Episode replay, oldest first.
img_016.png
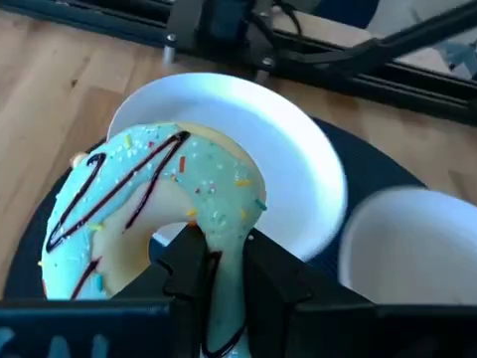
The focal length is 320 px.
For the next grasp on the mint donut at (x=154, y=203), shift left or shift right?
Left
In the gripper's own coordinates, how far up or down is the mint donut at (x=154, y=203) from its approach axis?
Up: 16 millimetres
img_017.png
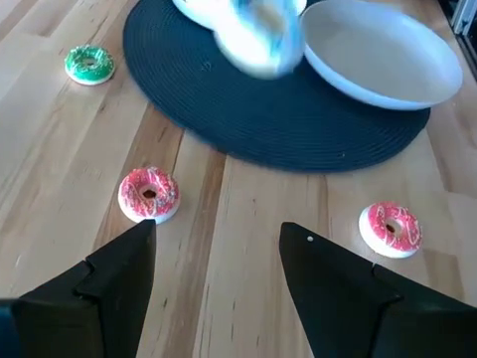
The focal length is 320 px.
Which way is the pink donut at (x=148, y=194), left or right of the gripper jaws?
Left
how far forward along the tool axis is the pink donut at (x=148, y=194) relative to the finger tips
146 millimetres
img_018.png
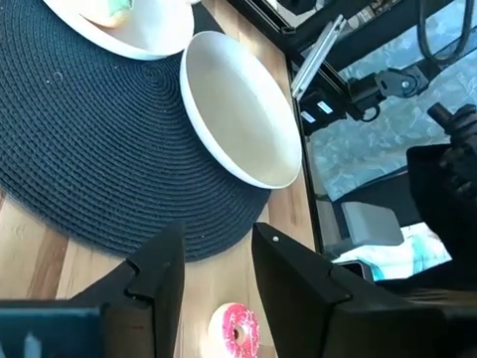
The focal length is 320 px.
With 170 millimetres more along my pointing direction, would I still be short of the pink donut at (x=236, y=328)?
Nope
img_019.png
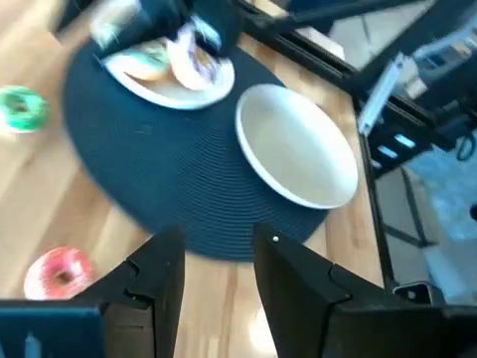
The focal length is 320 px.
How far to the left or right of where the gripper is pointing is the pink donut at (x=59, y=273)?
Left: 116 millimetres
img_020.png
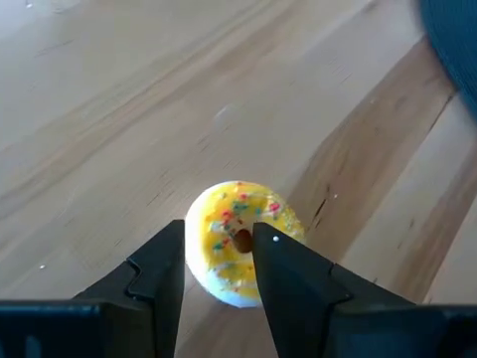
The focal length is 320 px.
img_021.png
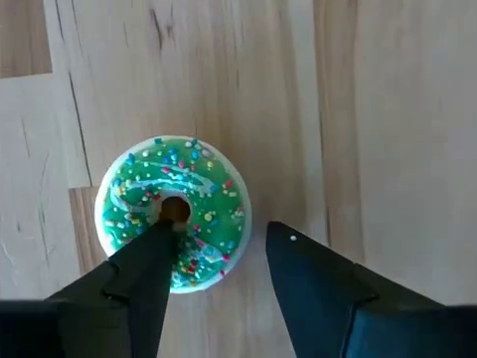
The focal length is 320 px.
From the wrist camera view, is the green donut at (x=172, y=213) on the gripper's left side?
Yep
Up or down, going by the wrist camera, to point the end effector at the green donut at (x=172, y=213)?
Up
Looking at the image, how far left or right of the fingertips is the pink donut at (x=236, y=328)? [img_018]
Right: 22 millimetres
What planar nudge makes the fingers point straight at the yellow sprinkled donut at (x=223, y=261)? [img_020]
Left: 1 millimetre, down: 9 millimetres
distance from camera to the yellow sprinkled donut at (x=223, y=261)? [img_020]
113 millimetres
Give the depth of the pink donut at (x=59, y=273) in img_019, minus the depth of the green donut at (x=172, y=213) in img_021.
153 millimetres
